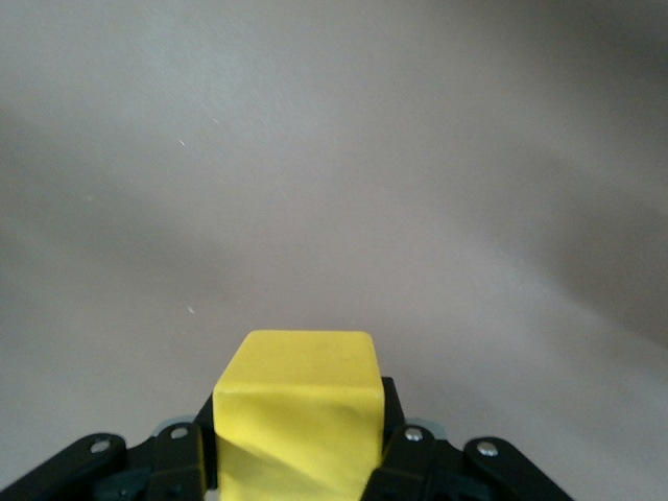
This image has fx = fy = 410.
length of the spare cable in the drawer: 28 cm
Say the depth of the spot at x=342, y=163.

13 inches

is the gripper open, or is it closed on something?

closed on something

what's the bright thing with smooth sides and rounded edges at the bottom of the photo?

a yellow block

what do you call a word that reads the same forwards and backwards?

it's called a palindrome.

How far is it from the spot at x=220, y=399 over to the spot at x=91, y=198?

12 inches

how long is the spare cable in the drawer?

the spare cable in the drawer is 28 cm long.

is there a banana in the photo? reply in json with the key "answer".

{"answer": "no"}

